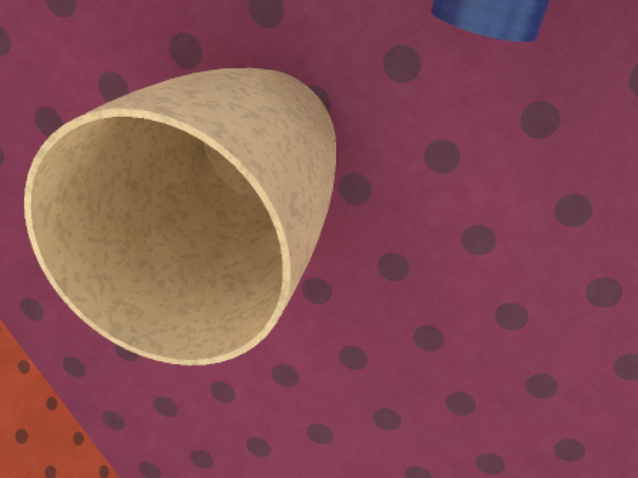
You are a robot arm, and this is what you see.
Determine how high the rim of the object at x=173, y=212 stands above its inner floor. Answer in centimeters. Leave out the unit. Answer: 8.7
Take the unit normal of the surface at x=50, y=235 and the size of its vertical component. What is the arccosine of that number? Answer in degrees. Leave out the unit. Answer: 89
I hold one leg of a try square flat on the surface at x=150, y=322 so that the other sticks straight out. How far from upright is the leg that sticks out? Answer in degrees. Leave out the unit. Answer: 89
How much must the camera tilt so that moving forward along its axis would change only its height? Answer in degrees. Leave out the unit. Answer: 31
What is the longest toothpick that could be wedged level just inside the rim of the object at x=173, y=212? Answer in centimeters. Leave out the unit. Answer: 7.1
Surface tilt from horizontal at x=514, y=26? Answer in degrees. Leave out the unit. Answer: 33
